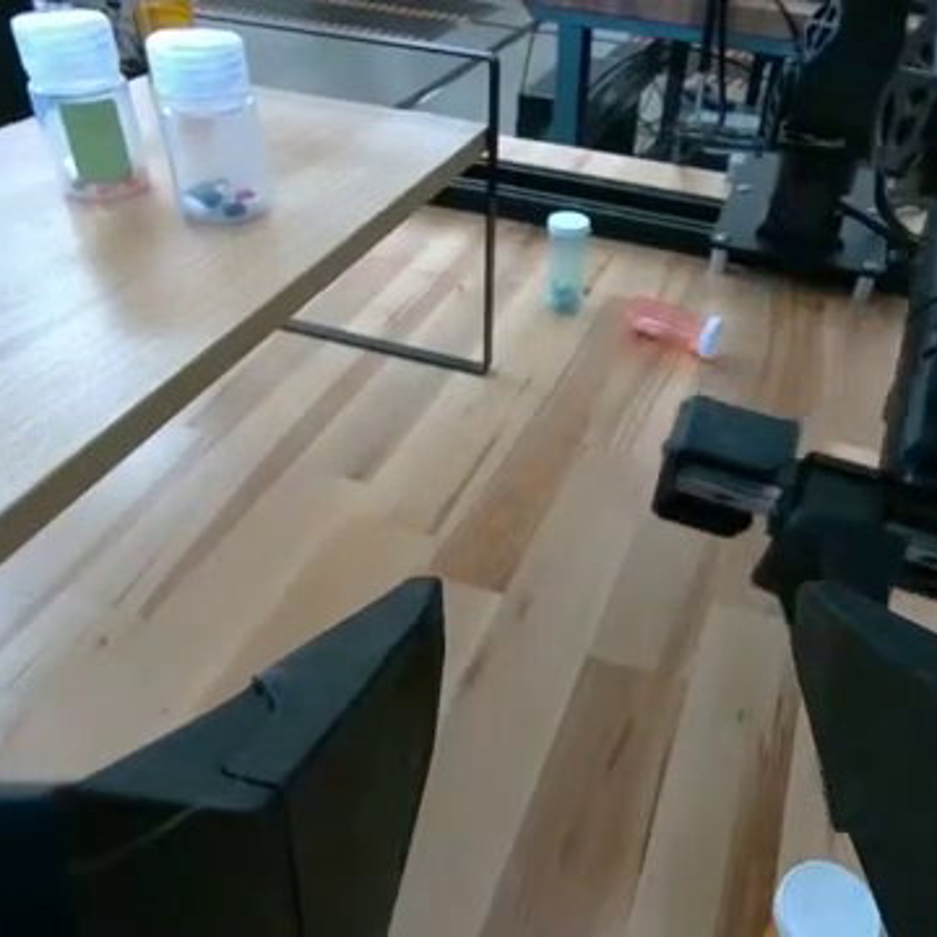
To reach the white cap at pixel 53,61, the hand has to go left.
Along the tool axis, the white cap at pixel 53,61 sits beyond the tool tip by 22.7cm.
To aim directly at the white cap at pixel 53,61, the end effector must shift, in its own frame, up.
